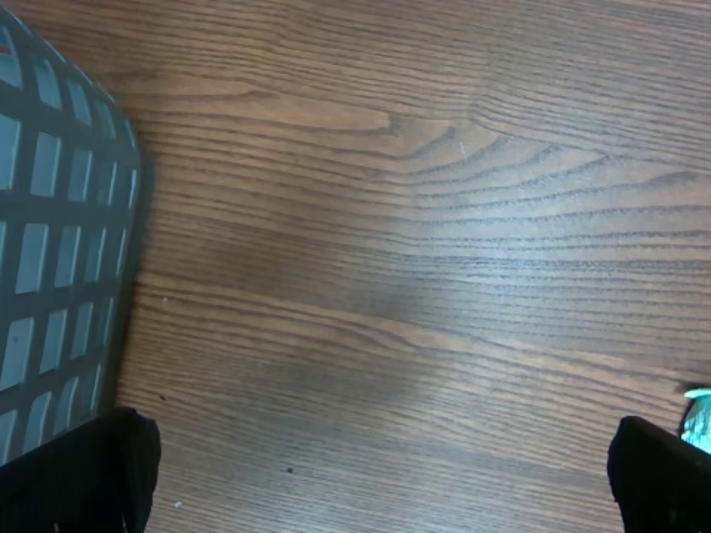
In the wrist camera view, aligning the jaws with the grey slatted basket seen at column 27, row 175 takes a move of 4.8 inches left and 1.1 inches up.
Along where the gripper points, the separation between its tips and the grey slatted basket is 3.6 inches.
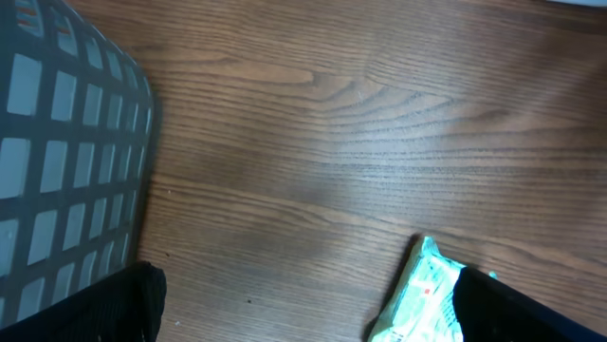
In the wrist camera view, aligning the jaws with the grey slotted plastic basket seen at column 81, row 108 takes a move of 4.7 inches left and 1.2 inches up.
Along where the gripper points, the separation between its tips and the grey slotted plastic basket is 3.6 inches.
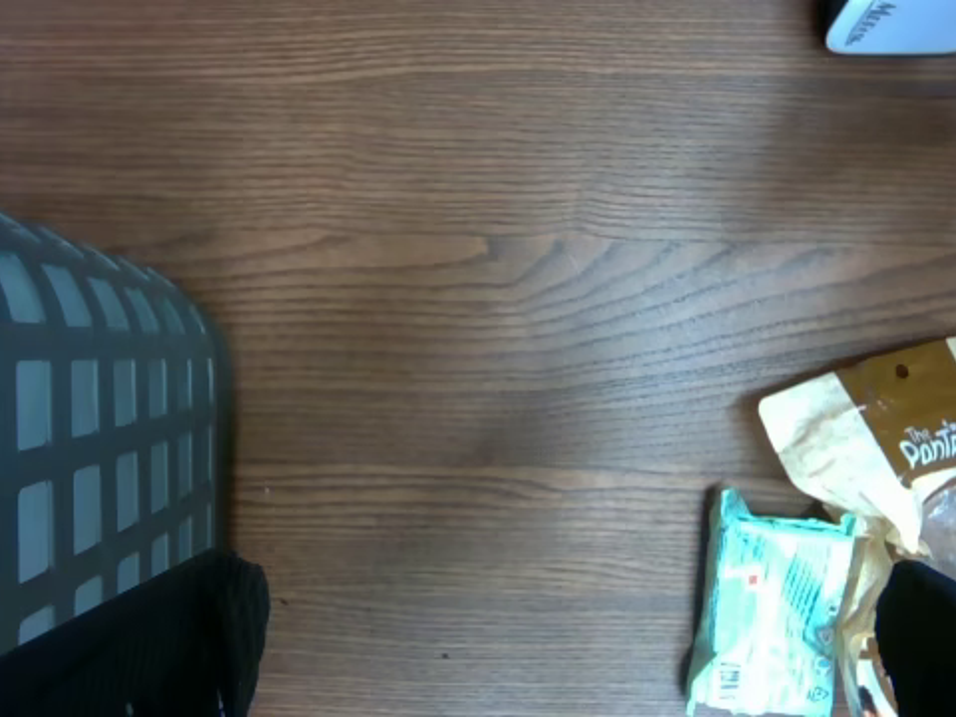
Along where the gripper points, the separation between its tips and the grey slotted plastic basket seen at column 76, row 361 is 4.1 inches.
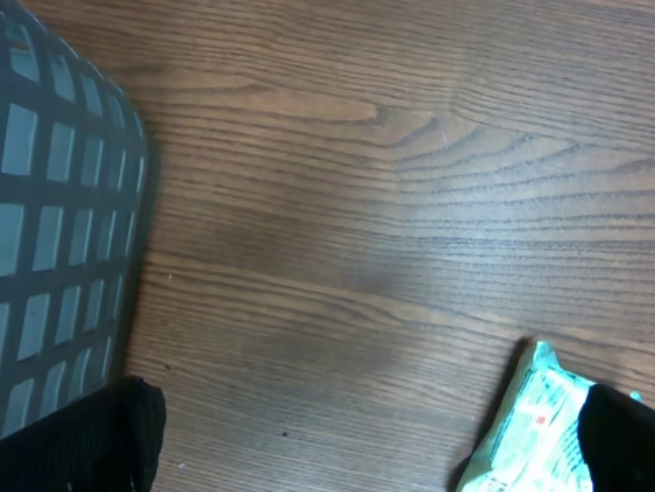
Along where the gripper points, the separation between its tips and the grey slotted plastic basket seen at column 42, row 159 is 3.6 inches.
